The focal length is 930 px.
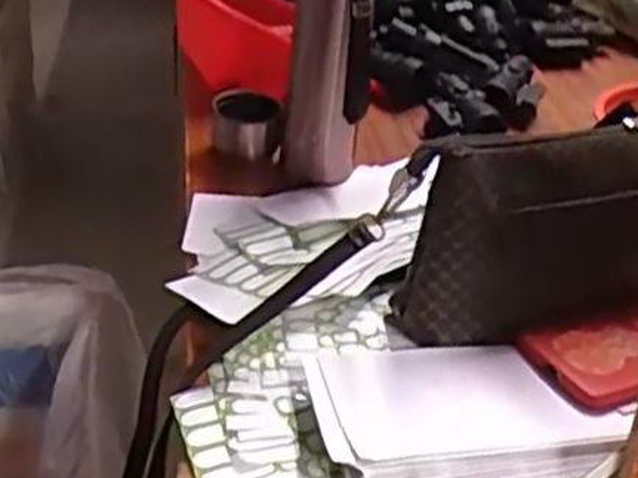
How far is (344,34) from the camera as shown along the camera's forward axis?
2.469 feet

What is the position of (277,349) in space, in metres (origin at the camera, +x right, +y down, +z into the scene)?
(-0.028, 0.075, 0.633)

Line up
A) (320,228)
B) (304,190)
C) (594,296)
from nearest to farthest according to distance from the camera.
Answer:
1. (594,296)
2. (320,228)
3. (304,190)

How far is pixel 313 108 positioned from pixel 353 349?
25.3cm

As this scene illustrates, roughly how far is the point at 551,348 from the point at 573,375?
26 millimetres

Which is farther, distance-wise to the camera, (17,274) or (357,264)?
(17,274)

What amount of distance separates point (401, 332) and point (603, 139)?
19.5 centimetres

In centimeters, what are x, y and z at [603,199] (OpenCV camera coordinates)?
(19.4, -2.7, 62.7)

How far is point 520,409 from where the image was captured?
0.588 meters

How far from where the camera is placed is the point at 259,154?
84.6 cm

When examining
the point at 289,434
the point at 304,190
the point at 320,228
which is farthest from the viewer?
the point at 304,190

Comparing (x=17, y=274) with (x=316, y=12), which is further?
(x=17, y=274)

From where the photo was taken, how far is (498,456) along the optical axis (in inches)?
21.06

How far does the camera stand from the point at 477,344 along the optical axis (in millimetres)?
628

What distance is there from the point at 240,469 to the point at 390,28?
650 mm

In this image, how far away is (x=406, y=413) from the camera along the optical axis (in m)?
0.588

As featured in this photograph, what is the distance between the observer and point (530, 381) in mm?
595

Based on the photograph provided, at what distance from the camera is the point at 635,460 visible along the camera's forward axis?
1.610 ft

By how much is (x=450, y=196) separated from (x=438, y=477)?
6.82 inches

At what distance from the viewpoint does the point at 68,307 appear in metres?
1.005

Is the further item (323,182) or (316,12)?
(323,182)

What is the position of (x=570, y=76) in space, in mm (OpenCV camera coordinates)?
(312, -202, 1132)

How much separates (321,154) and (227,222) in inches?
4.49
